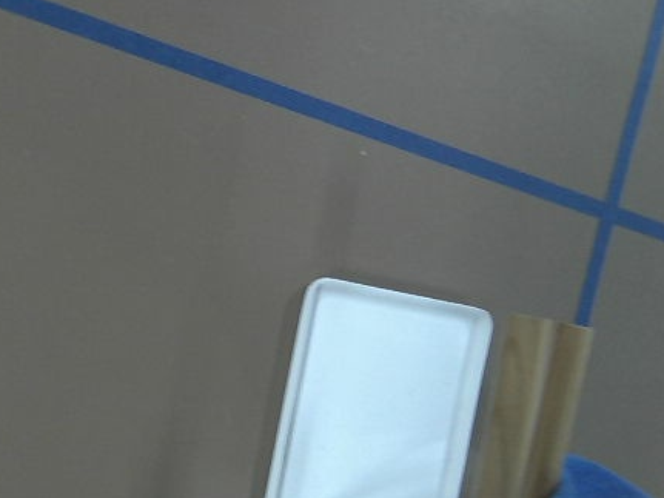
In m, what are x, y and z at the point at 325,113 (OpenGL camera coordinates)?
(-0.003, 0.067, -0.363)

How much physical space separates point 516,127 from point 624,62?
0.262 feet

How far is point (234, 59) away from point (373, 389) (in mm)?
181

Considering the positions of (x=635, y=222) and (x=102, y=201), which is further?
(x=635, y=222)

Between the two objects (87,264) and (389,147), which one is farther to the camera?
(389,147)

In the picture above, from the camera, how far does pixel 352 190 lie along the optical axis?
371mm

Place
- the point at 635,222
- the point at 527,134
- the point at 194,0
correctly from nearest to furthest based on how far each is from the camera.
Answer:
the point at 194,0, the point at 527,134, the point at 635,222

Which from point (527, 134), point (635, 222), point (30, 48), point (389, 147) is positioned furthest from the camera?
point (635, 222)

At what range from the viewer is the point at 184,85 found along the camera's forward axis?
33.6cm

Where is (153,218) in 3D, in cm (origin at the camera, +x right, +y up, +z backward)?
(-8.4, 1.5, -33.3)

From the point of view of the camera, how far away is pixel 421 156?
0.38 m

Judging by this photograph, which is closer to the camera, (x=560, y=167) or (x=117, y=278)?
(x=117, y=278)

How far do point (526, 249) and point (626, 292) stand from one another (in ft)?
0.24

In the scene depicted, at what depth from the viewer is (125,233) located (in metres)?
0.33

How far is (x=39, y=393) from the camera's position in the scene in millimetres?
316

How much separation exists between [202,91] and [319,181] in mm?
72

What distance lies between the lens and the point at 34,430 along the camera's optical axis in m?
0.32

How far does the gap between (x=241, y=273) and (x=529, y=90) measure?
0.620 feet

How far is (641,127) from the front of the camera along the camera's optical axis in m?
0.44

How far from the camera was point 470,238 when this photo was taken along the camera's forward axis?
0.40 meters

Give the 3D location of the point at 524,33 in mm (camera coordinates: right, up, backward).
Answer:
(103, 116, -405)

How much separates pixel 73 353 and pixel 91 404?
0.085 ft

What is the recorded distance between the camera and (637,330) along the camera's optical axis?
0.44 meters
